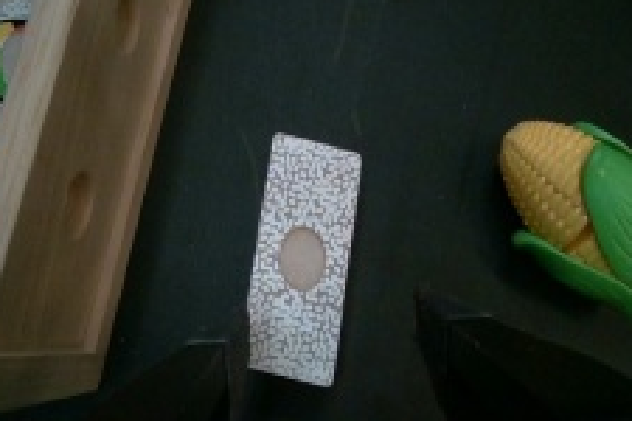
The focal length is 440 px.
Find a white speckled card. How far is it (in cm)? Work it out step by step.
Pixel: (301, 259)
Edge pixels: (257, 254), (346, 266)
Size in pixels = sqrt((346 - 257)^2 + (266 - 254)^2) = 90 px
Physical size ≈ 3.6 cm
Depth = focal length * physical size / size in pixels = 440 * 3.6 / 90 = 17.6 cm
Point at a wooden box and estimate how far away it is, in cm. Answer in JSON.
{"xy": [91, 141], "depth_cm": 15.0}
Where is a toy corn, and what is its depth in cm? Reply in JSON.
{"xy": [596, 209], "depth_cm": 16.5}
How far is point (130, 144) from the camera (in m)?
0.177
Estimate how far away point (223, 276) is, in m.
0.200
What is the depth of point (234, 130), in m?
0.207
